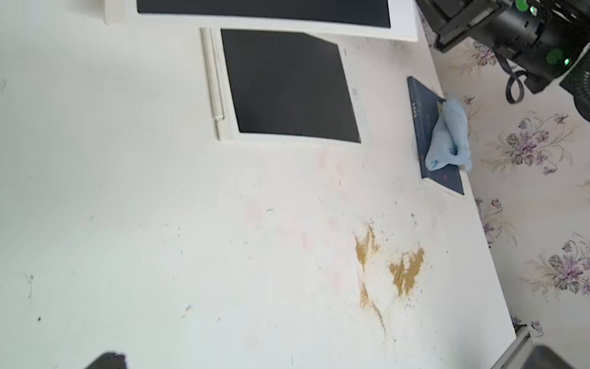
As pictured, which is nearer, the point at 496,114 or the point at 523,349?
the point at 523,349

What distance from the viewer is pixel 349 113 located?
1.721ft

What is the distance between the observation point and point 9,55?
0.266m

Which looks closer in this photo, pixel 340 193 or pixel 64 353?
pixel 64 353

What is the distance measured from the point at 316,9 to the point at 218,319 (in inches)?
9.47

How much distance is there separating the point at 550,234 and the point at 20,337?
0.828 m

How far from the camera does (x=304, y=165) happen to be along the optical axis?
17.36 inches

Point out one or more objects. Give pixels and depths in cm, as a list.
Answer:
- light blue cloth (448, 135): 64.2 cm

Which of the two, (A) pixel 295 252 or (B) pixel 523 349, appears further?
(B) pixel 523 349

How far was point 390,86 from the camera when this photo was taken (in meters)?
0.639

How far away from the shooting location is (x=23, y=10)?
277mm

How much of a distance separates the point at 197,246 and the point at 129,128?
0.099m

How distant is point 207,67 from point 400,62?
43.3cm

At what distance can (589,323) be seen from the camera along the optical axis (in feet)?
2.367

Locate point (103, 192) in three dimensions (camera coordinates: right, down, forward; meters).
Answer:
(-0.129, 0.003, 0.288)

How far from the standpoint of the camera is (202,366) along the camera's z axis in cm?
30.9

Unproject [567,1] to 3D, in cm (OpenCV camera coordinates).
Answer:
(25.0, -15.7, 33.4)

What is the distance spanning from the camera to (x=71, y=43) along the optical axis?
0.966 ft
